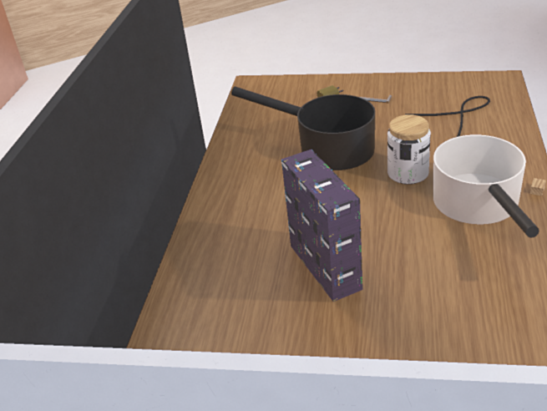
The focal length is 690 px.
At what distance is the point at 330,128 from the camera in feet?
5.308

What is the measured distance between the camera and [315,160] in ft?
3.862

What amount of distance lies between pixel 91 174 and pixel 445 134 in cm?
78.3

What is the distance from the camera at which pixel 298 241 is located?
1.254 metres

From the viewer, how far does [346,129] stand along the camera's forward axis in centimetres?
161.6

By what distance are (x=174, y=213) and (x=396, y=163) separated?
0.648 m

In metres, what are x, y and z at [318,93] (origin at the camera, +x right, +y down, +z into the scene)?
(0.114, -0.283, 1.742)

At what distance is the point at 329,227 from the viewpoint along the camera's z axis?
1.087m

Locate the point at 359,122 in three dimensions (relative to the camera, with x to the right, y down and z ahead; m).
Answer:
(0.197, -0.191, 1.585)

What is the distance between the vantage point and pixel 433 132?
1.580m

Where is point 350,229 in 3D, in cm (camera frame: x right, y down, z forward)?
(12.3, 3.8, 110.8)

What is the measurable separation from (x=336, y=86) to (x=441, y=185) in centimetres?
58.0

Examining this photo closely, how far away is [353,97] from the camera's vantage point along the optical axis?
5.110 feet

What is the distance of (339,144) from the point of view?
1.454m

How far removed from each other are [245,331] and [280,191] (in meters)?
0.389

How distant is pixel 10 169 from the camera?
1.034 meters

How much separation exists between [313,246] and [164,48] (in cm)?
76.5

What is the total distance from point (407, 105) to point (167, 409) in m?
1.157
